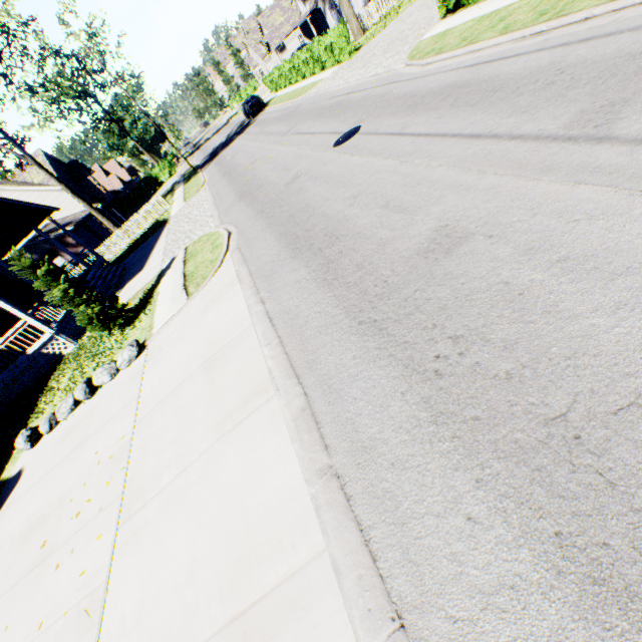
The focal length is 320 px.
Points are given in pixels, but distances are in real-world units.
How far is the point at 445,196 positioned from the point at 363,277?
6.50 ft

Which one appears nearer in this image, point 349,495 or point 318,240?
point 349,495

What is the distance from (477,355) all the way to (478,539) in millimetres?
1629

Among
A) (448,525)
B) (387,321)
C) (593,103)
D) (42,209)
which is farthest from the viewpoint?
(42,209)

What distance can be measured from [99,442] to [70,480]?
83 centimetres

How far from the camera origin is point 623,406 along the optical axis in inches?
95.0

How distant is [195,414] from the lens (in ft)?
17.9

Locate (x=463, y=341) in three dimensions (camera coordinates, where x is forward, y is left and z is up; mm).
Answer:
(3510, -1563, -225)

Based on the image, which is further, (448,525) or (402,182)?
(402,182)

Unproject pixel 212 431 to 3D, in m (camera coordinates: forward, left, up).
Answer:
(4.90, 1.66, -1.69)

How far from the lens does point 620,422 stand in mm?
2365

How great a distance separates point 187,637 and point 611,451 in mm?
4111

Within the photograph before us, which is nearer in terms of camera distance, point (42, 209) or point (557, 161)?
point (557, 161)

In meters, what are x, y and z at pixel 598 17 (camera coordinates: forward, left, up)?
(6.32, -5.46, 5.97)

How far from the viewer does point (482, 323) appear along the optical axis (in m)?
3.52

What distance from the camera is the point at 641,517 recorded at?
2029mm

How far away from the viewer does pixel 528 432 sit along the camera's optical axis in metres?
2.65

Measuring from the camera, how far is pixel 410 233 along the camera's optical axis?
5324 millimetres

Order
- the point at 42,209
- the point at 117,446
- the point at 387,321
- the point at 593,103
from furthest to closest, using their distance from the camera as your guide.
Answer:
the point at 42,209 → the point at 117,446 → the point at 593,103 → the point at 387,321

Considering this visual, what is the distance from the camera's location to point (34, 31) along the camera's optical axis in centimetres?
1873

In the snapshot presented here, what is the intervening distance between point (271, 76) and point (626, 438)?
43188mm

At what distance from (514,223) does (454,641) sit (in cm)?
430

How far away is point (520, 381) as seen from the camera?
293cm
